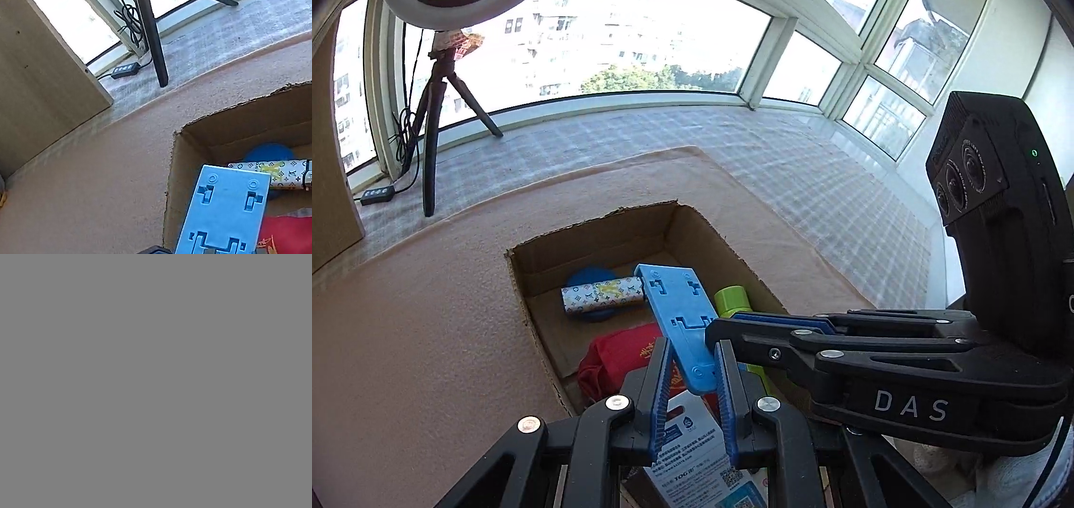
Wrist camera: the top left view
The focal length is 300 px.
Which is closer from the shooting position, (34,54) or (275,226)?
(275,226)

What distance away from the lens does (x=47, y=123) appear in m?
0.564

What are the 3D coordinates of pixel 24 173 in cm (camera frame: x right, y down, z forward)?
(-30.3, 9.0, 62.3)

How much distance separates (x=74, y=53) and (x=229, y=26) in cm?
25.2

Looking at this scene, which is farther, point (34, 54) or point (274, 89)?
point (34, 54)

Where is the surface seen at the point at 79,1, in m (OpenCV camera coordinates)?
(-0.163, -0.251, 0.546)

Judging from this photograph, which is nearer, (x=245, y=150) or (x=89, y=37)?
(x=245, y=150)

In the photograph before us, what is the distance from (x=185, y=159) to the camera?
25.1 centimetres

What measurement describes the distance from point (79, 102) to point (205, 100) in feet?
0.835

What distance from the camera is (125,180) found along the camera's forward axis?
370 millimetres

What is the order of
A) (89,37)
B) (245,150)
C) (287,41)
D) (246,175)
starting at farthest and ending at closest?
(89,37) → (287,41) → (245,150) → (246,175)

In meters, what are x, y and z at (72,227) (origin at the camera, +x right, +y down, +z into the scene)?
(-0.122, 0.133, 0.391)

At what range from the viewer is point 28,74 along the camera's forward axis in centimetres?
49.7

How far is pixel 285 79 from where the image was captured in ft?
0.998

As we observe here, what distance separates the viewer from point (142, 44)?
55.5 centimetres

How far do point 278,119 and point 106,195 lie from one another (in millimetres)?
242

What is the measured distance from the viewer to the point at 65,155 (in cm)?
52.6

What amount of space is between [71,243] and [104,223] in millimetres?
69

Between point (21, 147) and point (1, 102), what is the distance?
0.396ft

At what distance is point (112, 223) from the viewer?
34.3 centimetres

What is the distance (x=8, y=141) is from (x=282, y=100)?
1.925 feet

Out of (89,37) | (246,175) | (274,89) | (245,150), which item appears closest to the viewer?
(246,175)

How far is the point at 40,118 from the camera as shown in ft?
1.830
